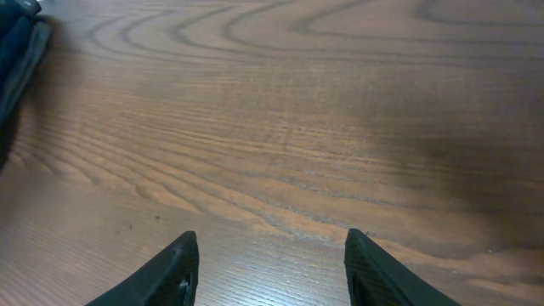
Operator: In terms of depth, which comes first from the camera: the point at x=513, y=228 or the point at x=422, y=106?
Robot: The point at x=513, y=228.
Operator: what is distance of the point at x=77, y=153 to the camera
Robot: 40.2 cm.
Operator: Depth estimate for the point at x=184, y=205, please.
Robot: 31.2 cm.
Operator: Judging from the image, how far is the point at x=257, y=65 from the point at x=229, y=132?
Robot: 9.2 cm.
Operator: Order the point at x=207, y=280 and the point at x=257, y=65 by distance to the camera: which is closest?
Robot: The point at x=207, y=280.
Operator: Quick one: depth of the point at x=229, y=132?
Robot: 32.4 cm.
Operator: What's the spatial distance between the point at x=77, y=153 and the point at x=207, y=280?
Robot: 28.5 cm.
